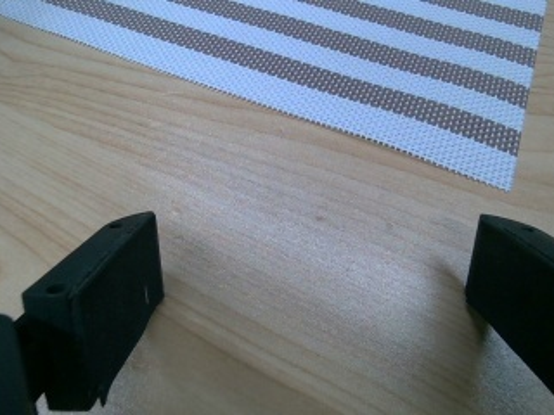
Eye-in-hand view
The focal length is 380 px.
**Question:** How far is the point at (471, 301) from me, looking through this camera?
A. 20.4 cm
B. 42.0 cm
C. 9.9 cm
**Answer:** C

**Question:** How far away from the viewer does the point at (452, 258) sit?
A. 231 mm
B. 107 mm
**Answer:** B

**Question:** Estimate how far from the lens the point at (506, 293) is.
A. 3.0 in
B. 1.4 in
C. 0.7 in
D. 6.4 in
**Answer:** A

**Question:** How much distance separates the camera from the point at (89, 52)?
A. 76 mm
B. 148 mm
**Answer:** B

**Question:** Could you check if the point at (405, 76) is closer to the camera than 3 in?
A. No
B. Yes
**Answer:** A

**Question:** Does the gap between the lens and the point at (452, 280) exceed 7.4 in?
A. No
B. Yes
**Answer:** A

